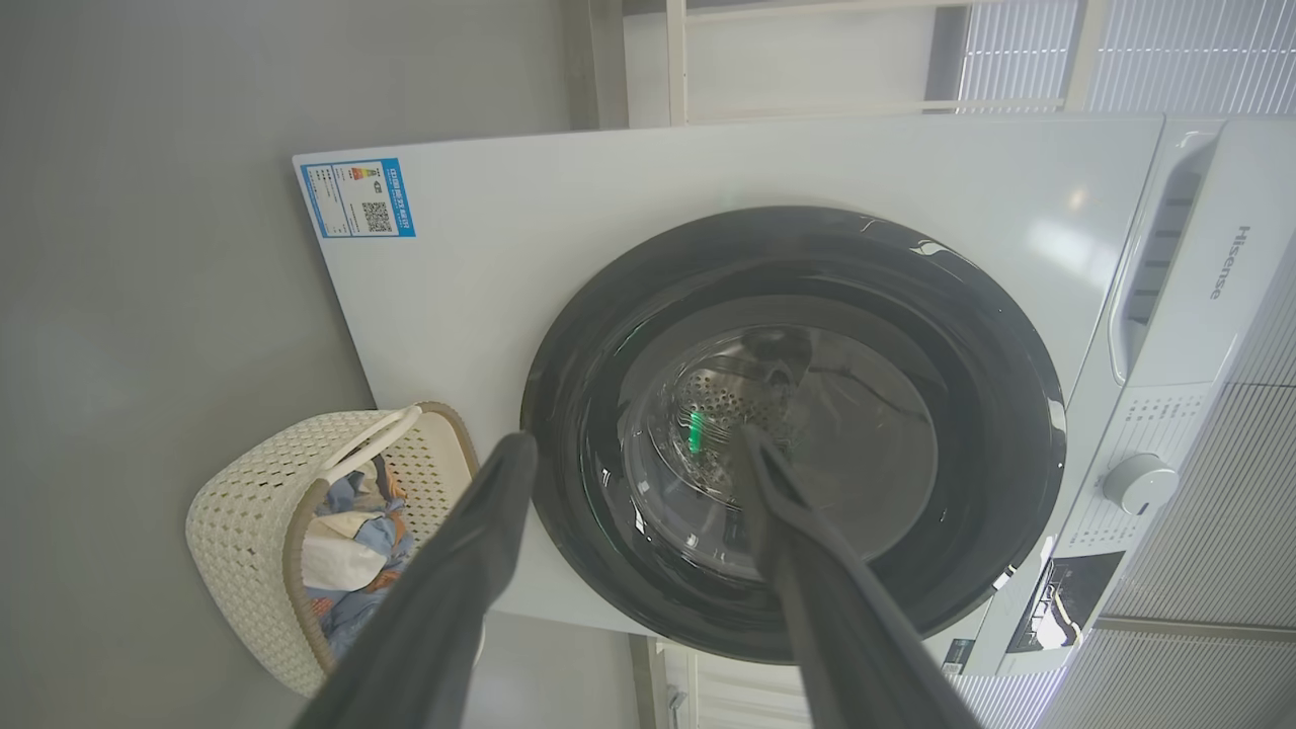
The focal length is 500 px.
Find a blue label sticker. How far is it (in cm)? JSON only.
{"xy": [357, 188], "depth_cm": 43.9}
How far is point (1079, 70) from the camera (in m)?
0.886
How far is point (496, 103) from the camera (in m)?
0.829
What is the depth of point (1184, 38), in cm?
89.7
